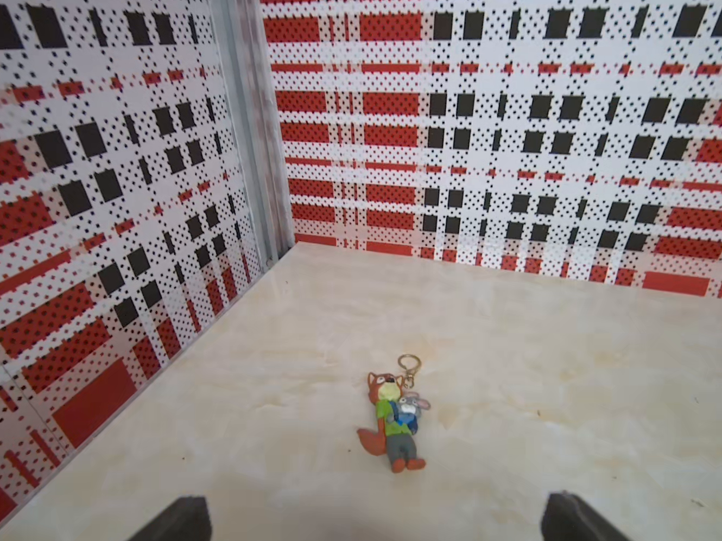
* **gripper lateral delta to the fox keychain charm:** Right 19mm.
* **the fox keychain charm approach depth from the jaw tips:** 148mm.
